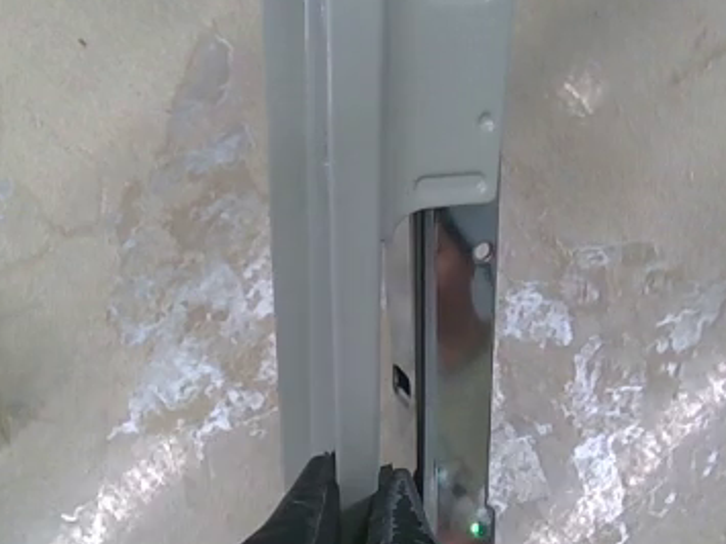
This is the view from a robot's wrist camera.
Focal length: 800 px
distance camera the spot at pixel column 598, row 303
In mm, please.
approximately 224 mm
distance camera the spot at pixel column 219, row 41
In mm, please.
approximately 239 mm
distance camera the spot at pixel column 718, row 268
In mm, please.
approximately 224 mm
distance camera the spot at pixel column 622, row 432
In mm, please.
approximately 218 mm
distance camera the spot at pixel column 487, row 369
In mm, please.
approximately 136 mm
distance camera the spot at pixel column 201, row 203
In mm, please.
approximately 232 mm
